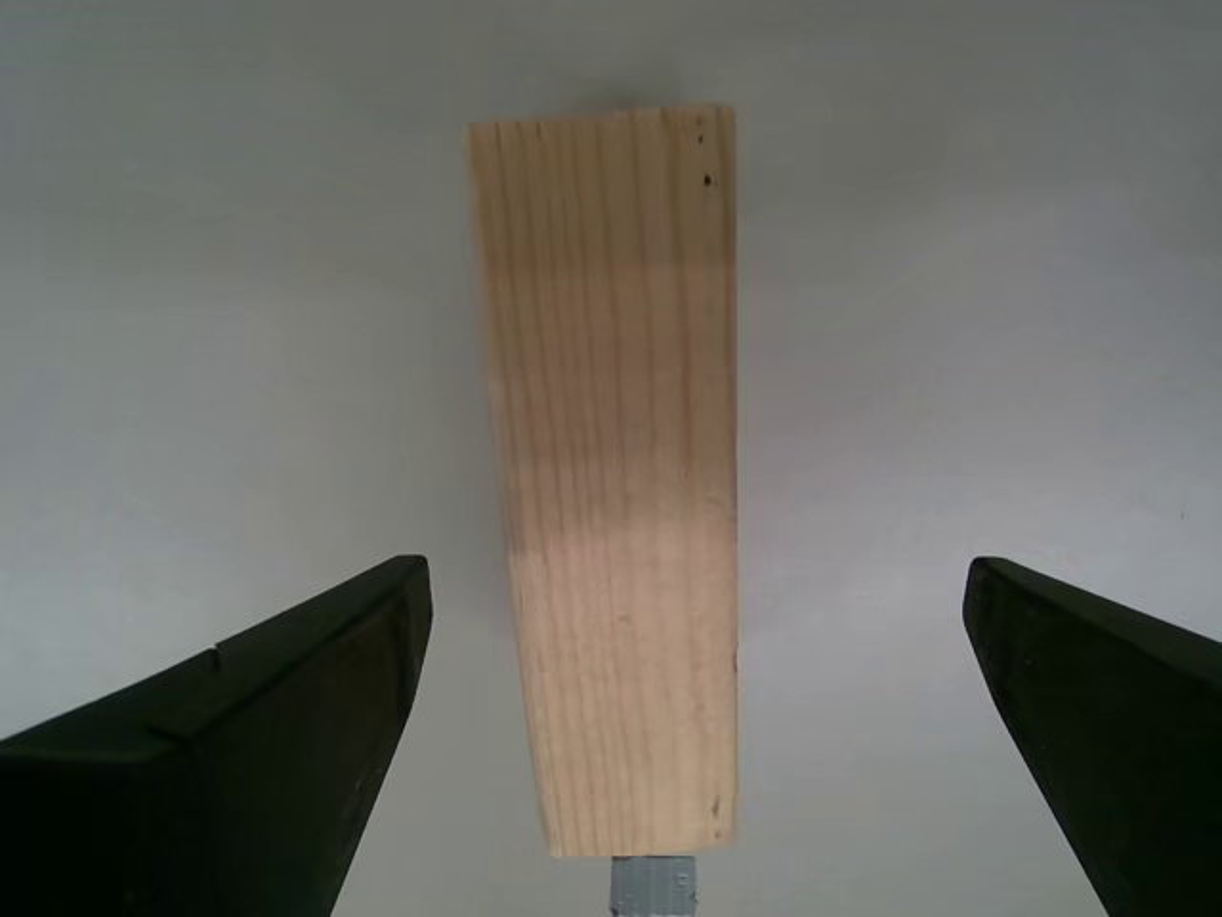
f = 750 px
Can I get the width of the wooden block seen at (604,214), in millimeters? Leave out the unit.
34

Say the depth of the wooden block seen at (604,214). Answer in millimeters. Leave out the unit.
100

